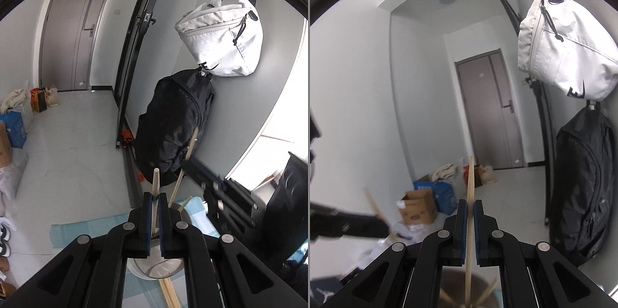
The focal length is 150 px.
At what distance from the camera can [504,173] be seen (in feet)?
7.261

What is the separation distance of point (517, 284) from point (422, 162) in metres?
1.563

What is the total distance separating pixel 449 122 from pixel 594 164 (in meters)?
2.056

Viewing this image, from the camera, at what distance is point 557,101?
2.599 ft

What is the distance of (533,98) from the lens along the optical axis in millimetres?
1979

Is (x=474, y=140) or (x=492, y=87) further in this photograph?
(x=474, y=140)

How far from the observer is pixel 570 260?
255mm

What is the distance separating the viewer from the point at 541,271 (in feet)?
0.146

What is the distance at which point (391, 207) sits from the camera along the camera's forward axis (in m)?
1.044

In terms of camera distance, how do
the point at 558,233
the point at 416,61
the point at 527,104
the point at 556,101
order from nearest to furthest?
the point at 558,233
the point at 556,101
the point at 416,61
the point at 527,104

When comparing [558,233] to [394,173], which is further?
[394,173]

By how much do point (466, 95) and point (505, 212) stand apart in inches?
78.95

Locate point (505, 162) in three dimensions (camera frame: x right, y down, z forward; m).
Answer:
(0.694, 0.136, 2.432)

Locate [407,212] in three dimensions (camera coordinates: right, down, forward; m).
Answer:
(-0.441, 0.446, 1.032)

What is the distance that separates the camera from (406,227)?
99.2 cm

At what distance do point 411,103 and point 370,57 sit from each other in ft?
2.303

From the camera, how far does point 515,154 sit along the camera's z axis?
232.4cm

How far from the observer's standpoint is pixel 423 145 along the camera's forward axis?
1.579 metres

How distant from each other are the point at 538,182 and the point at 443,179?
108.9cm

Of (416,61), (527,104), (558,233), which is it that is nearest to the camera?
(558,233)

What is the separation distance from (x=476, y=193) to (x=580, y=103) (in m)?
1.490

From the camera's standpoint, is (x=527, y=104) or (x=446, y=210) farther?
(x=527, y=104)

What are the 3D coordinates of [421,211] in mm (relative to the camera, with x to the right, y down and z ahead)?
(-320, 421, 1020)
